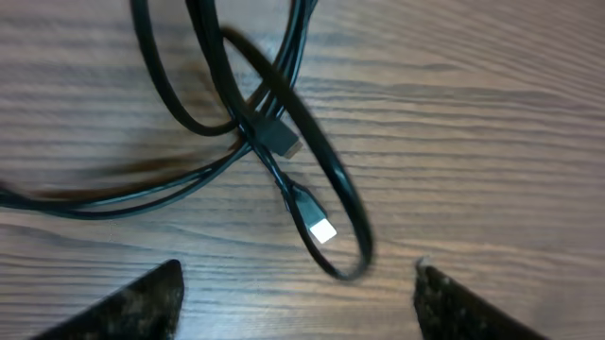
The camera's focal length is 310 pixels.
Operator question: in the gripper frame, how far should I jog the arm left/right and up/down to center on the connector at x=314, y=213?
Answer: Right by 0.007 m, then down by 0.033 m.
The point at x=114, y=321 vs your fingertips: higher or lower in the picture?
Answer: Lower.
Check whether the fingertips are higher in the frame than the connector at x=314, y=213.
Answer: No.
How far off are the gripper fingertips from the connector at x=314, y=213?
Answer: About 0.091 m.
